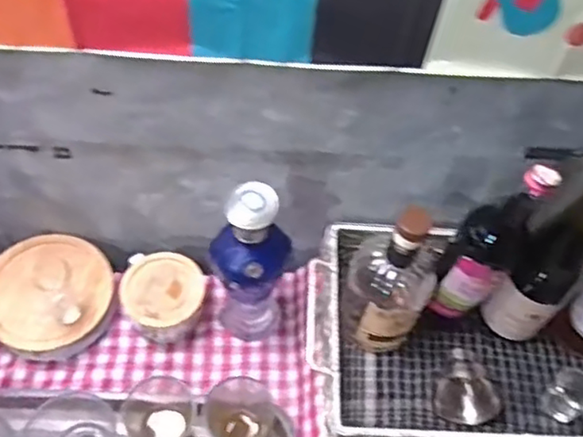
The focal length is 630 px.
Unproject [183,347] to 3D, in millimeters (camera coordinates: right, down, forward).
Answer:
(-136, 163, 800)

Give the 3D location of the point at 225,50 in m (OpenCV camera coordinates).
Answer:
(-0.059, -0.151, 0.560)

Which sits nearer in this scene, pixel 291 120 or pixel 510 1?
pixel 510 1

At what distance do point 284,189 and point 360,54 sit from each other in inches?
8.65

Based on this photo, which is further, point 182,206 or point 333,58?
point 182,206

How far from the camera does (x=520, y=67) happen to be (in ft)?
1.899

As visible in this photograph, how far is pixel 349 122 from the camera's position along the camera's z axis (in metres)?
0.641

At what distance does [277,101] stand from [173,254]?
272 millimetres

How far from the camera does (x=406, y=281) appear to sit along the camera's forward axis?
0.688 meters

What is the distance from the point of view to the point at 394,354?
0.762m

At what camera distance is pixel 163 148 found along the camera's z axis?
0.687 m

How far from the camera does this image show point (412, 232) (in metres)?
0.607

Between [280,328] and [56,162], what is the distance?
0.343 m

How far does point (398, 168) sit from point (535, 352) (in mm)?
292

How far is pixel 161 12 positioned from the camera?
53.1cm

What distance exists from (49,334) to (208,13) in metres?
0.440

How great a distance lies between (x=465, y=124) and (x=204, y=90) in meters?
0.262

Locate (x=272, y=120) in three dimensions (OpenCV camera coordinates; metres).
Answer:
(-0.019, -0.100, 0.645)

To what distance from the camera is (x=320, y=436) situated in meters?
0.717

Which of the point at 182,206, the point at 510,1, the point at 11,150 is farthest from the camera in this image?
the point at 182,206

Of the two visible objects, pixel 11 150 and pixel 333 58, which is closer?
pixel 333 58

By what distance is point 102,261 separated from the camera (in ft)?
2.643

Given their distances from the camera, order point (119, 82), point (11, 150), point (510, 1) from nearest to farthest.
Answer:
point (510, 1) < point (119, 82) < point (11, 150)
